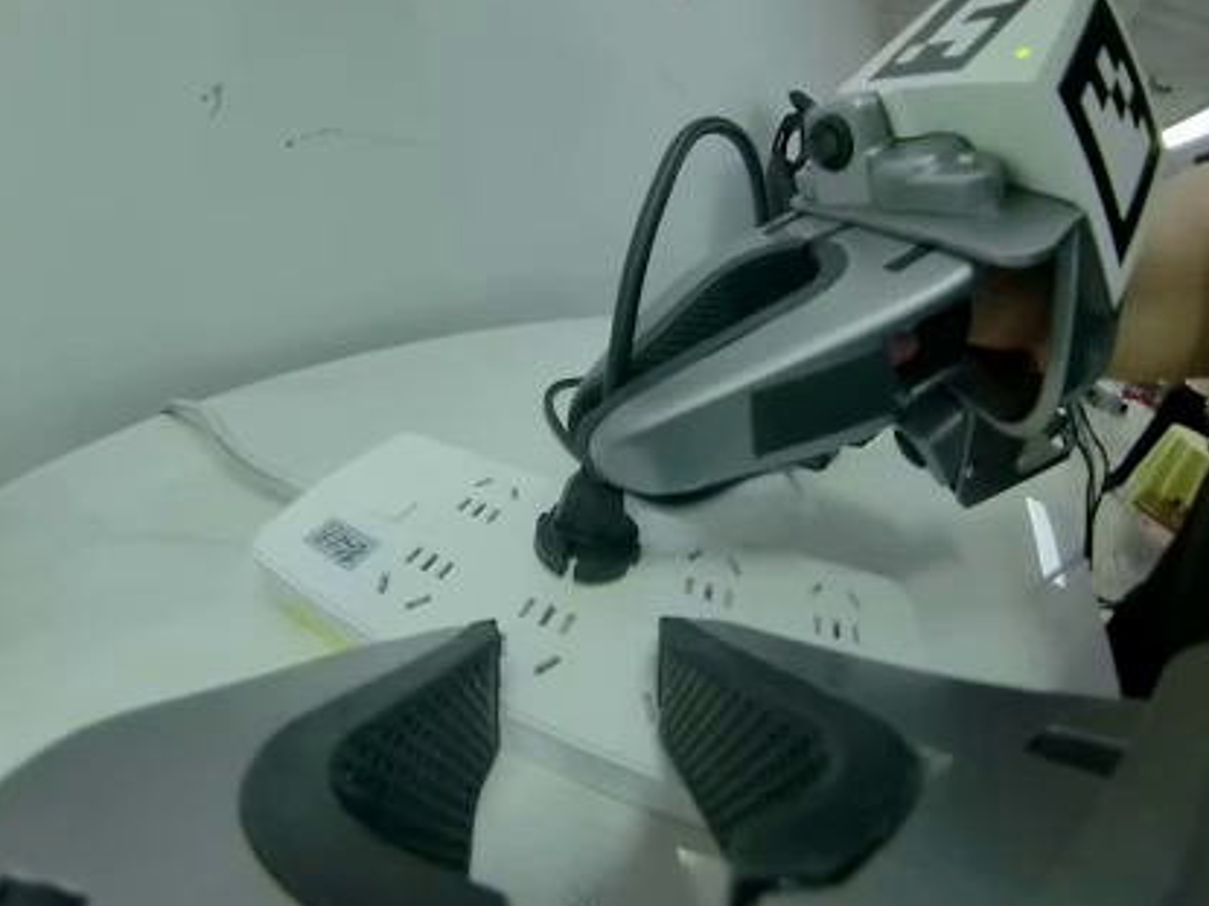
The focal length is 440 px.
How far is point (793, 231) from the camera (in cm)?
13.3
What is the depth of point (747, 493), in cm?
23.3
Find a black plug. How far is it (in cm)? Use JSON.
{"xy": [589, 528], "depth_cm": 12.3}
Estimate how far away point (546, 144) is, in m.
0.452
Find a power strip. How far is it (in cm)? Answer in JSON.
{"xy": [415, 540], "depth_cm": 12.6}
